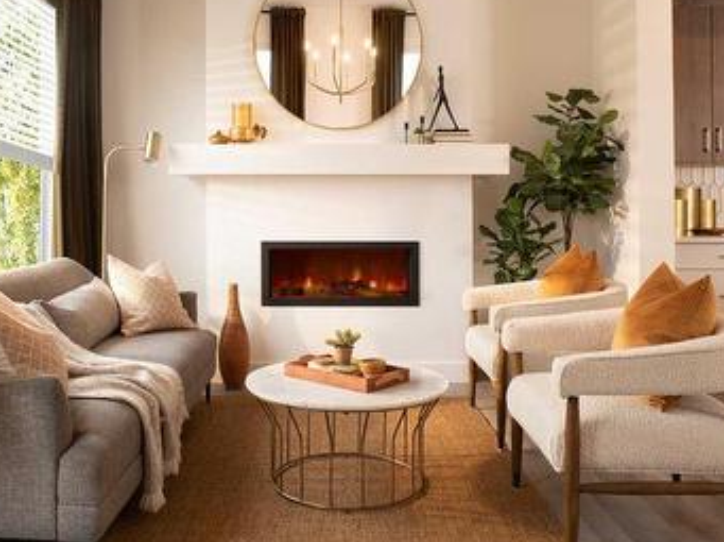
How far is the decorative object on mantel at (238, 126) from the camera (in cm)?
496.9
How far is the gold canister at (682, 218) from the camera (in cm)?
525.4
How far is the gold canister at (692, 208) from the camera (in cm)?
527.0
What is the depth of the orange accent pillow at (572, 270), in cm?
377.5
